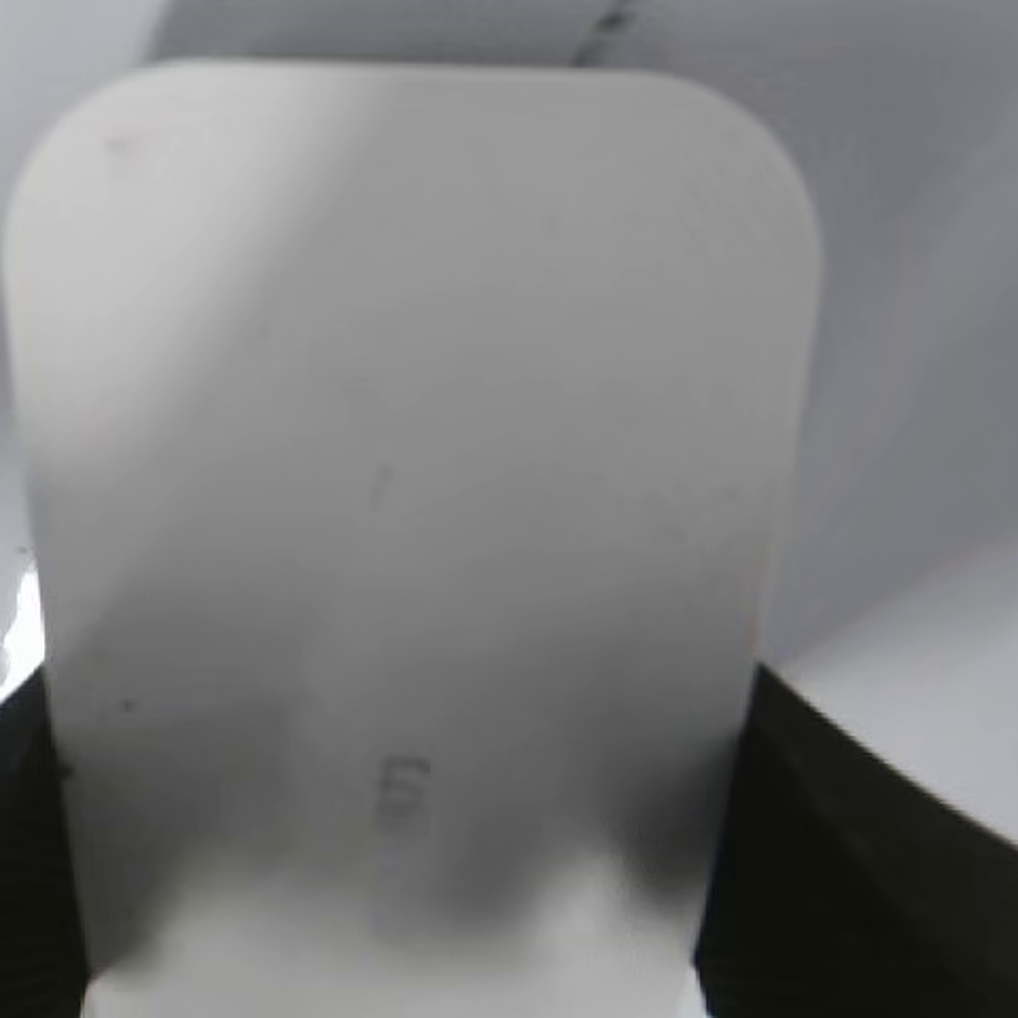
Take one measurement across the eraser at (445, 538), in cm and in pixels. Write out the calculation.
Actual size: about 5.9 cm
Edge pixels: (34, 538), (770, 538)
Size in the image = 770 - 34 = 736 px
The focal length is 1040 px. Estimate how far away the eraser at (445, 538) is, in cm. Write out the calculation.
Distance from the camera = focal length * actual size / size in the image = 1040 * 5.9 / 736 = 8.3 cm
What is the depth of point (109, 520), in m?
0.083
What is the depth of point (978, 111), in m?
0.103
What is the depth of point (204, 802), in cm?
9.1
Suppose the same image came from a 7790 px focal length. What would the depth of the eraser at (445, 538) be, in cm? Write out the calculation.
Distance from the camera = focal length * actual size / size in the image = 7790 * 5.9 / 736 = 62.4 cm
